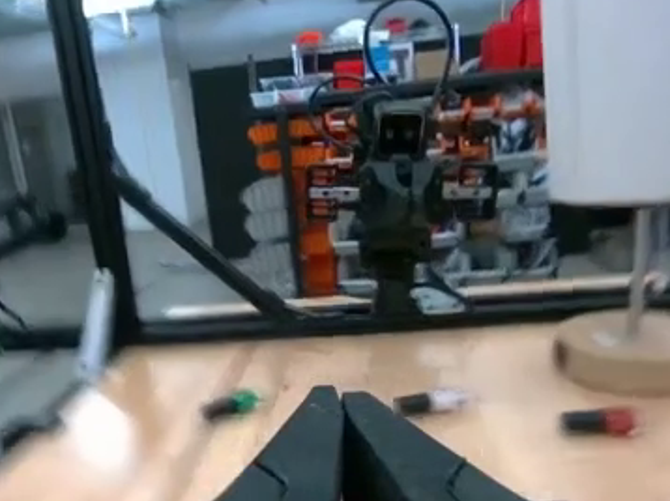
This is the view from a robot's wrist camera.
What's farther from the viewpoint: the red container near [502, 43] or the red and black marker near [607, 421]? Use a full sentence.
Comparing the red and black marker near [607, 421] and the red container near [502, 43], the more distant object is the red container.
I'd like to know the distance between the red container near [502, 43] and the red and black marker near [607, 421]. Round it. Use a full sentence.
Taking depth into account, the red container near [502, 43] and the red and black marker near [607, 421] are 82 inches apart.
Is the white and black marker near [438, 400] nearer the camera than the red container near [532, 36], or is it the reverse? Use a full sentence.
For the white and black marker near [438, 400] versus the red container near [532, 36], closer to the camera is the white and black marker.
